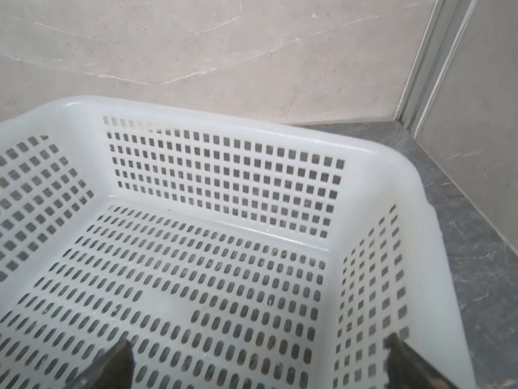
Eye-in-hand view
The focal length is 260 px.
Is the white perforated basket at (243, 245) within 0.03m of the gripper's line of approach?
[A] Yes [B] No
B
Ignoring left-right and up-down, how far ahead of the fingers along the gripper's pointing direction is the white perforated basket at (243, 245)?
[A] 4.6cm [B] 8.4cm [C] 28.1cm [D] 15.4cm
D
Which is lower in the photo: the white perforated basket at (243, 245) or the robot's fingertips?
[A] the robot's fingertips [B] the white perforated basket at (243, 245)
A
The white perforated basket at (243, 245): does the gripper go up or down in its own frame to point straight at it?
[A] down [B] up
A
